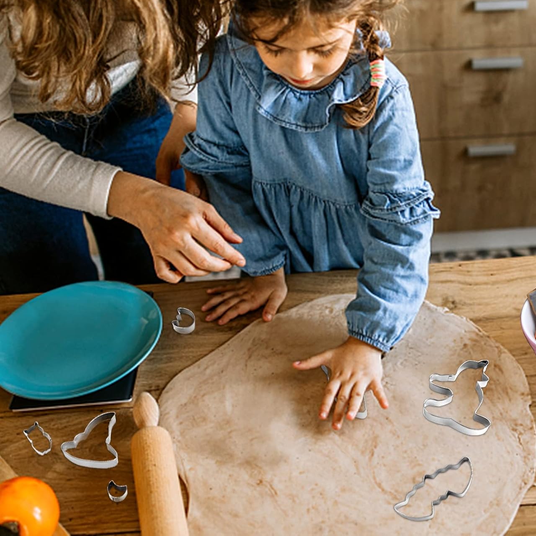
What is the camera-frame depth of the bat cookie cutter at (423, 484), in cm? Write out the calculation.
Edges: (398, 515), (471, 463)
True size parallel to the image plane ~ 10.0 cm
Apparent size = sqrt((471 - 398)**2 + (515 - 463)**2) = 90 px
Focal length ~ 740 px
Depth = focal length * true size / apparent size = 740 * 10.0 / 90 = 82.2 cm
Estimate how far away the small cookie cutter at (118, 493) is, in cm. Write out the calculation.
Edges: (113, 481), (113, 502)
True size parallel to the image plane ~ 2.4 cm
Apparent size = 502 - 481 = 21 px
Depth = focal length * true size / apparent size = 740 * 2.4 / 21 = 84.6 cm
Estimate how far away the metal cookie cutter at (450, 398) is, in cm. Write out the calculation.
Edges: (469, 360), (469, 435)
True size parallel to the image plane ~ 9.5 cm
Apparent size = 435 - 360 = 75 px
Depth = focal length * true size / apparent size = 740 * 9.5 / 75 = 93.7 cm
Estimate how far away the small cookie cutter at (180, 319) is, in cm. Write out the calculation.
Edges: (183, 307), (183, 334)
True size parallel to the image plane ~ 4.0 cm
Apparent size = 334 - 307 = 27 px
Depth = focal length * true size / apparent size = 740 * 4.0 / 27 = 109.6 cm
